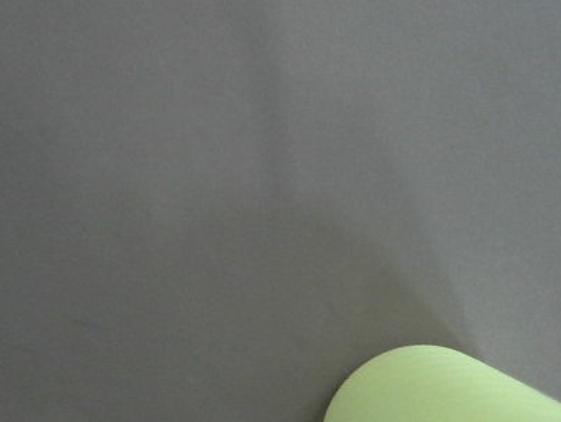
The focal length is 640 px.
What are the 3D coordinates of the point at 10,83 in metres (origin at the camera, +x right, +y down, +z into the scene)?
(-0.073, -0.034, 0.171)

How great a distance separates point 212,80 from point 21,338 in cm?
8.9

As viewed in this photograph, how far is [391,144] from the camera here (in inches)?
7.23

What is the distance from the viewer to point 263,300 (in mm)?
185

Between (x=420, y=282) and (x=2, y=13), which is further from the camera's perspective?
(x=420, y=282)

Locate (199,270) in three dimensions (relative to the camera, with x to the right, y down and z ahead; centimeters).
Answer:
(-2.3, 1.7, 18.2)

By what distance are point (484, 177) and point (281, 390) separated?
85mm

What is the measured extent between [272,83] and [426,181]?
0.172 feet

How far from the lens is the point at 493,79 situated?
18.5 cm

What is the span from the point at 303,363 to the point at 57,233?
79 mm

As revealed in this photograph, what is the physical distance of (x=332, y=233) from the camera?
185 millimetres

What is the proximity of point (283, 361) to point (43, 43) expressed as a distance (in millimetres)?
111

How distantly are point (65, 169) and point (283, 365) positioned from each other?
83mm

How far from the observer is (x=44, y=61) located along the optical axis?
0.560 ft

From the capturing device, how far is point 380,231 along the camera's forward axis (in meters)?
0.186

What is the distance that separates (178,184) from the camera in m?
0.179

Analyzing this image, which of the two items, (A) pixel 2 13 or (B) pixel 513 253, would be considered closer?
(A) pixel 2 13

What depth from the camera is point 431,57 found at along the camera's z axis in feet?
0.596

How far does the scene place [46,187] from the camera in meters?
0.175

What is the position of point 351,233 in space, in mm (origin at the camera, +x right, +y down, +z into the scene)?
(20, 6, 186)
